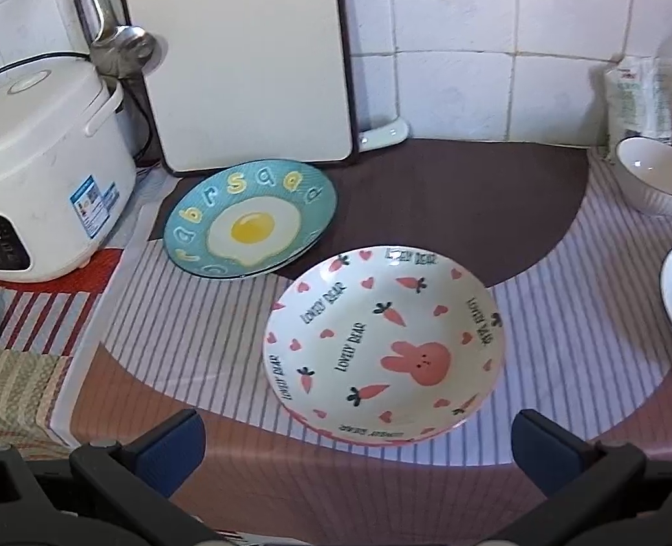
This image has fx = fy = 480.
How far is the spot at (x=274, y=424) from me, looking through this camera in m? I'd say 0.384 m.
Let me know the depth of the teal fried-egg plate. I need it in m. Somewhere near 0.552 m.
Locate a rice cooker with one point. (x=31, y=168)
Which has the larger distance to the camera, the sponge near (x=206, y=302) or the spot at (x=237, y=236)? I can't see the sponge here.
Locate a pink rabbit plate with one point. (x=383, y=343)
depth check: the cloth near (x=8, y=386) beyond the spot at (x=51, y=526)? True or false? True
